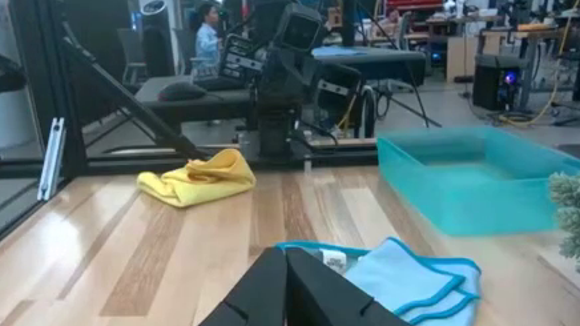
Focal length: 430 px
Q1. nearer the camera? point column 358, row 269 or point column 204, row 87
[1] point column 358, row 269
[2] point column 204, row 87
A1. 1

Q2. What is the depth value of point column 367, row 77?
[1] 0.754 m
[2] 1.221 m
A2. 2

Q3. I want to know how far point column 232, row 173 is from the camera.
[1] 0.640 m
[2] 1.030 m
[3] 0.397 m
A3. 1

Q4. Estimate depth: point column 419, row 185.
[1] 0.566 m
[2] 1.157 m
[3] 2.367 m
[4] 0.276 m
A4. 1

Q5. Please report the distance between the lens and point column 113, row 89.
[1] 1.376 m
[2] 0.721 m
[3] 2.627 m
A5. 2

